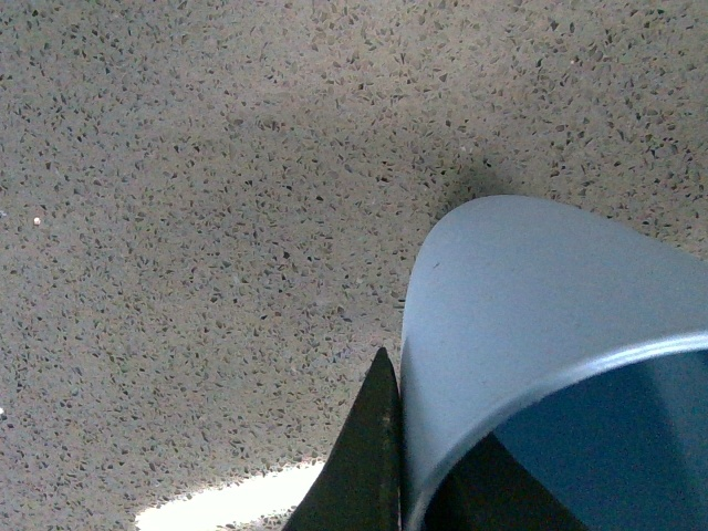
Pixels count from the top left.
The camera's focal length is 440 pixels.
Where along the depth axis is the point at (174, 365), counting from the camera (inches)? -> It's 7.7 inches away.
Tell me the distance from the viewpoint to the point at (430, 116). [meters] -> Approximately 0.170 meters.
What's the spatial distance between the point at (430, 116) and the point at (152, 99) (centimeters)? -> Somewhere around 11.4 centimeters.
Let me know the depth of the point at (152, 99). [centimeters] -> Around 18.1 centimeters.
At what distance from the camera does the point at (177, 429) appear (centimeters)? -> The point at (177, 429) sits about 19.8 centimeters away.
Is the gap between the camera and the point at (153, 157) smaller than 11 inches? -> yes
